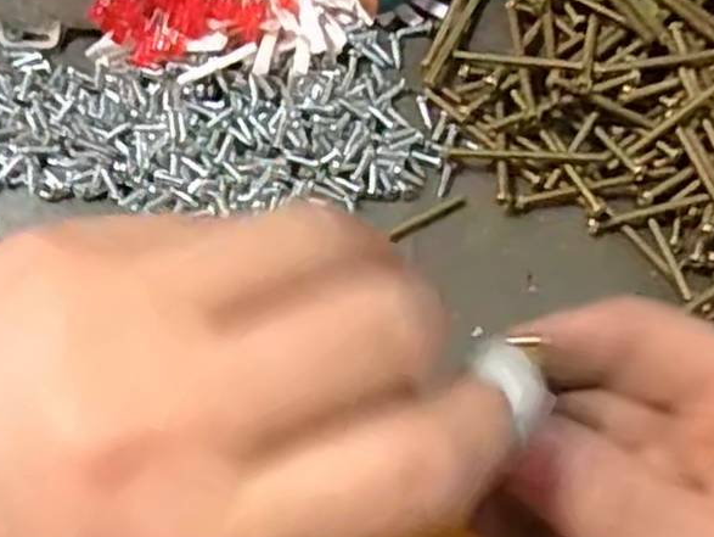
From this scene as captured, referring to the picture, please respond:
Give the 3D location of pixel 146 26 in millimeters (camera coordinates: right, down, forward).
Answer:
(-78, -87, 309)

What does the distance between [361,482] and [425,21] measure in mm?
259

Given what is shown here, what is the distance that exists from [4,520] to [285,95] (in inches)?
8.84

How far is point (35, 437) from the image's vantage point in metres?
0.12

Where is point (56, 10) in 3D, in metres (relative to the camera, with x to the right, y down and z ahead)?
(-0.113, -0.095, 0.313)

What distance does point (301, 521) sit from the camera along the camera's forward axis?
0.12 m

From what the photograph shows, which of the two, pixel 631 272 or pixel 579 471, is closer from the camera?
pixel 579 471

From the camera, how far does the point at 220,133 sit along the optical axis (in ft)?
1.03

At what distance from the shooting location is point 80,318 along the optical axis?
122 millimetres

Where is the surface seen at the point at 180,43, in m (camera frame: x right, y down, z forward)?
(-0.066, -0.082, 0.312)

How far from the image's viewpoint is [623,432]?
0.608 ft

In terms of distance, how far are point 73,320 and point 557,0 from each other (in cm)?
27.4

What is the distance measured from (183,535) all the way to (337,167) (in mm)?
210

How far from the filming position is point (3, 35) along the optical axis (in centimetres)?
32.0

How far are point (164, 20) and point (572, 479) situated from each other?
227 millimetres

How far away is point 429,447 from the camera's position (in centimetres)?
12.5

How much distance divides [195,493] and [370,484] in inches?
1.02

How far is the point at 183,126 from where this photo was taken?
1.014 feet

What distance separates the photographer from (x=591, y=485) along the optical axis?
0.16 meters
